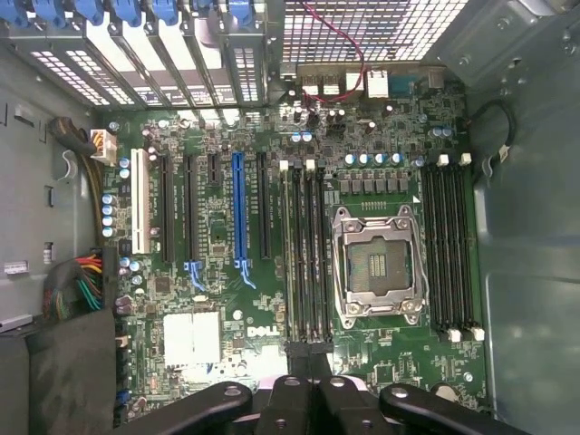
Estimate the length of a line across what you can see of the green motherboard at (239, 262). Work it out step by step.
Real size: about 25.9 cm
Edge pixels: (122, 271), (431, 248)
Size in the image = sqrt((431 - 122)^2 + (271 - 248)^2) = 310 px
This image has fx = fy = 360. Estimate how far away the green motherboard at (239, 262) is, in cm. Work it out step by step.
Depth = focal length * real size / size in the image = 360 * 25.9 / 310 = 30.1 cm
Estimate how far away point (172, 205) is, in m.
0.300
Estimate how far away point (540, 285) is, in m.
0.242
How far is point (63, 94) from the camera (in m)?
0.258
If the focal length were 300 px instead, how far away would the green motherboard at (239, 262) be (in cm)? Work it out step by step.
Depth = focal length * real size / size in the image = 300 * 25.9 / 310 = 25.1 cm
